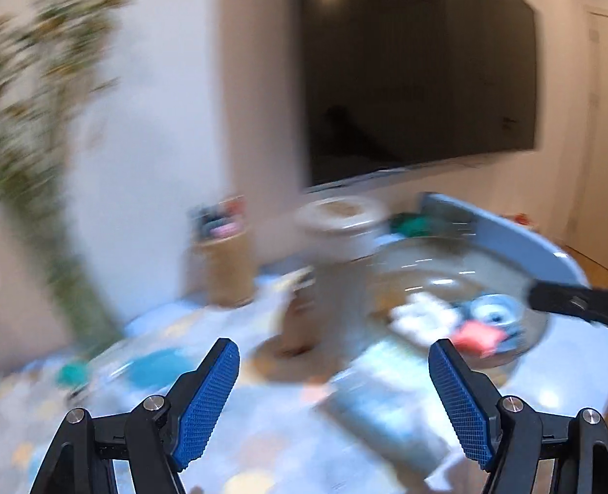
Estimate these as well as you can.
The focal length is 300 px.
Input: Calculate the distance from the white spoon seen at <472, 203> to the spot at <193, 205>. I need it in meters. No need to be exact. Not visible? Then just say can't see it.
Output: can't see it
Input: closest to cam between the spot at <184, 383> and the spot at <115, 198>?
Output: the spot at <184, 383>
Input: Is it more than 0.6 m from the camera to the pen holder? Not visible? Then just say can't see it.
Output: no
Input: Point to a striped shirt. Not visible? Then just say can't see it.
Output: can't see it
Input: Give a pixel on the bowl, and its distance along the optical axis in meters. Not visible? Then just say can't see it.
Output: <413, 254>, 0.48 m
